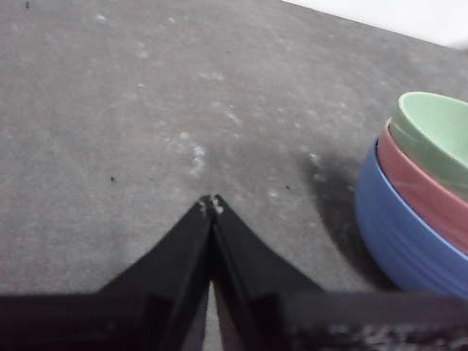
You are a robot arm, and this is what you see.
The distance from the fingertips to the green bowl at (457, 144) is thirty-one centimetres.
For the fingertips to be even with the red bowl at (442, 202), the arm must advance eleven centimetres.
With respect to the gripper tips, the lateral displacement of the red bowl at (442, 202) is thirteen centimetres right.
